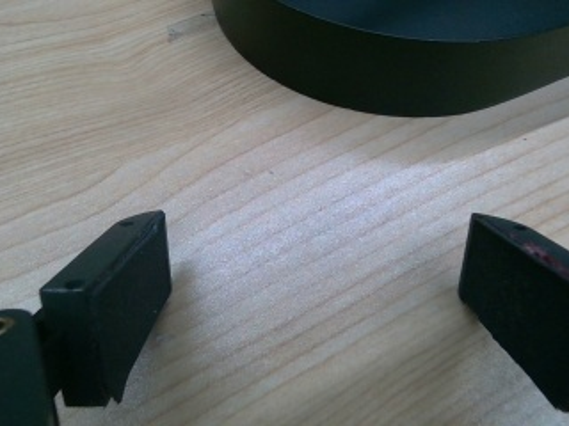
Which is more close to camera, the tray wall seen at (397, 80) or the point at (63, 313)? Reply in plain English.
The point at (63, 313) is closest.
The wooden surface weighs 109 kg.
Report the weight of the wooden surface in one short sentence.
The wooden surface weighs 109 kg.
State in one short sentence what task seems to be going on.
An open, empty gripper is held over a wooden surface near a container, perhaps about to pick something up or having just let it go.
I want to know how far the point at (152, 32) is from the camera. Answer in m. Reply in plain English.
Estimated at 0.157m.
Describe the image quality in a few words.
Slightly soft and grainy
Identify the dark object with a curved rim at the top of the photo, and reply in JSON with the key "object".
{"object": "tray or shallow container"}
How much is the distance from the point at (347, 128) to the tray wall seen at (397, 80) in m? Reply in plain English.
The distance is about 0.023m.
